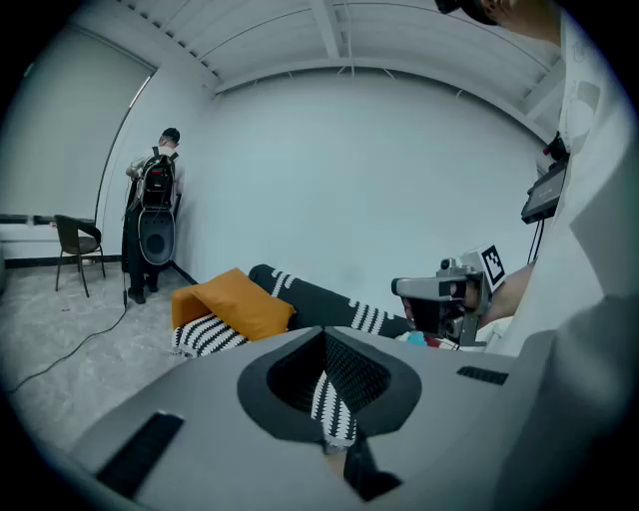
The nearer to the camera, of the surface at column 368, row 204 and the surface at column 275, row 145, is the surface at column 368, row 204.
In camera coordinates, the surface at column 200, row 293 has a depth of 61 cm.
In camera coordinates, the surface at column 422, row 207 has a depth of 86 cm.
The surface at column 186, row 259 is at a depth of 146 cm.
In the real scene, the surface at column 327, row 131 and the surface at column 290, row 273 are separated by 118 cm, point to point.
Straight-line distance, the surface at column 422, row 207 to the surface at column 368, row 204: 36 cm.
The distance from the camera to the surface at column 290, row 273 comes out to 110 cm.
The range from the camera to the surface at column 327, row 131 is 101 cm.
